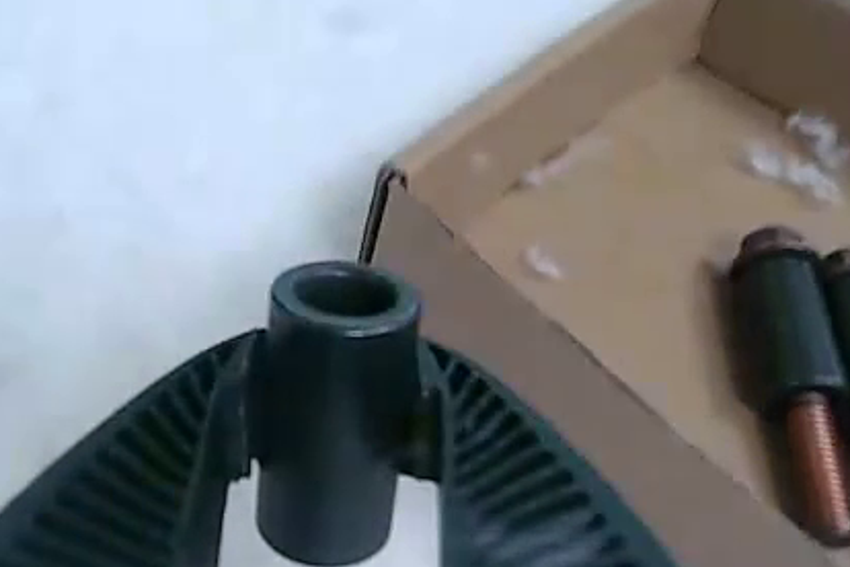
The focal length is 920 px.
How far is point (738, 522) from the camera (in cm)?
16.1
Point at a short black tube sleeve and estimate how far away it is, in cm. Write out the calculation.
Pixel: (333, 452)
Opposite edges: (323, 261), (355, 564)
Span in pixels = √((355 − 323)² + (564 − 261)²) = 305 px
Physical span ≈ 4.3 cm
Depth = focal length × physical span / span in pixels = 920 × 4.3 / 305 = 13.0 cm
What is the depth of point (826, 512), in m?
0.19
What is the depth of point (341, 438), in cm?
12.1
